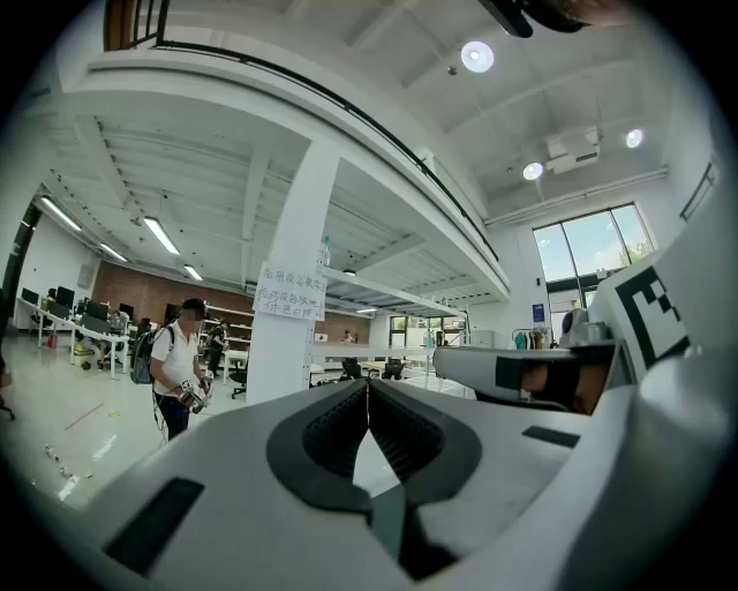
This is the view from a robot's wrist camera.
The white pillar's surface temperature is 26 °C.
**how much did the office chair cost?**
I can't tell the chair's price from a photo.

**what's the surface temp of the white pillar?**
26 °C

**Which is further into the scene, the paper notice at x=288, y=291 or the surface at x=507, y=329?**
The surface at x=507, y=329.

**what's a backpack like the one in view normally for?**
It's for carrying belongings on your back.

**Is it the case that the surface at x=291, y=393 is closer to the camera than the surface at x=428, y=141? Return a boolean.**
True

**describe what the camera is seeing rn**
A fisheye view past a gripper's dark jaws into a bright, high-ceilinged workspace with a mezzanine, desks with monitors, and a person standing on the left.

